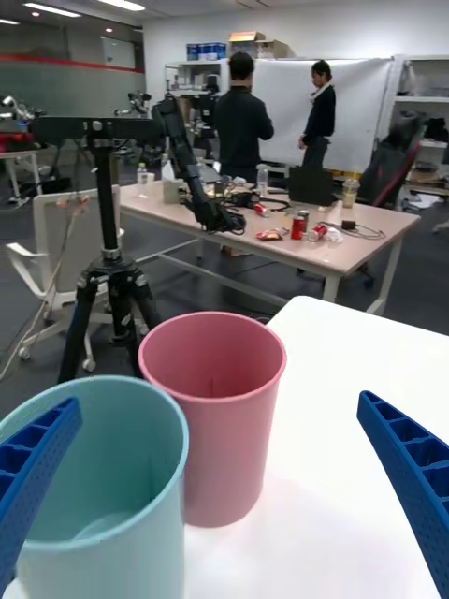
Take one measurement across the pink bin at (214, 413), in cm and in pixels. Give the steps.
True size ≈ 25.6 cm
Edge pixels: (199, 313), (254, 502)
Size in pixels = √((254 - 199)² + (502 - 313)²) = 197 px
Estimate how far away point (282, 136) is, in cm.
584.5
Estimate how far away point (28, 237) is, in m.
3.720
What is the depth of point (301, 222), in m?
1.662
